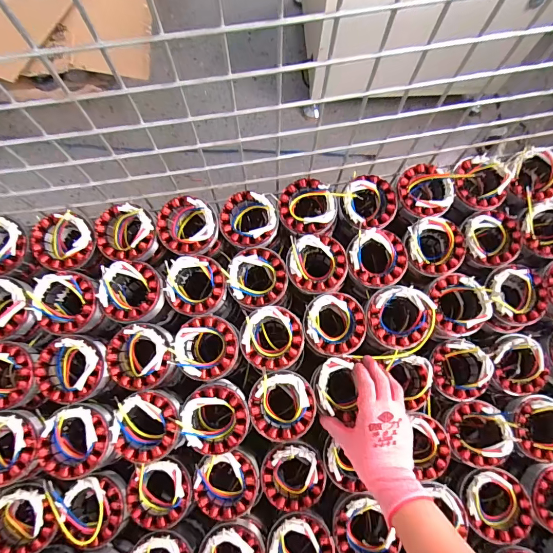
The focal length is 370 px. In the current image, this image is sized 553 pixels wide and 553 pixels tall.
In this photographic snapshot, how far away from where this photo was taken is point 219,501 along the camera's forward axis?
497 millimetres

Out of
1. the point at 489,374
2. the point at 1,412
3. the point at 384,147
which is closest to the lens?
the point at 1,412

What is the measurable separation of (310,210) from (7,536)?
62.8 centimetres

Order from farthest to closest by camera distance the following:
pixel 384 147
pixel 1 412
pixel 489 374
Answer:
pixel 384 147 → pixel 489 374 → pixel 1 412

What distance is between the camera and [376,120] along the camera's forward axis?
111.7cm

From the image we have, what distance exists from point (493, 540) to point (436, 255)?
0.403 m

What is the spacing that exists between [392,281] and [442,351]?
0.437ft

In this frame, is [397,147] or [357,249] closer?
[357,249]

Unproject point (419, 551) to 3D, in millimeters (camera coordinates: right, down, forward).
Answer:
(133, 256, 346)

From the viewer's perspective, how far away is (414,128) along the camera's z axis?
43.32 inches

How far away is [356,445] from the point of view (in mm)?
431

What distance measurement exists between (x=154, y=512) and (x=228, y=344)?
0.243 m

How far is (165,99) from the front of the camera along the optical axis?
3.571ft

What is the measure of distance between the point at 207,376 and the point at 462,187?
0.469 m

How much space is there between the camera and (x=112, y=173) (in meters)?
1.083

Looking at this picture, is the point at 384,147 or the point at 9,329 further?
the point at 384,147

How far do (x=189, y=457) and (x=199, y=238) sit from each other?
329mm

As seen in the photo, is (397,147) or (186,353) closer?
(186,353)

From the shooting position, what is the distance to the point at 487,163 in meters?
0.569

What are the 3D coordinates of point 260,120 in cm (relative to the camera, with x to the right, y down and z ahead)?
(-4.8, -46.7, 110.8)

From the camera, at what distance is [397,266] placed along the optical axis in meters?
0.538

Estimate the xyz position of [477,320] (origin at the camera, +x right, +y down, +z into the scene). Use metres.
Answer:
(0.278, 0.061, 0.512)

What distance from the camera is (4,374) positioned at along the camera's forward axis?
0.522 meters
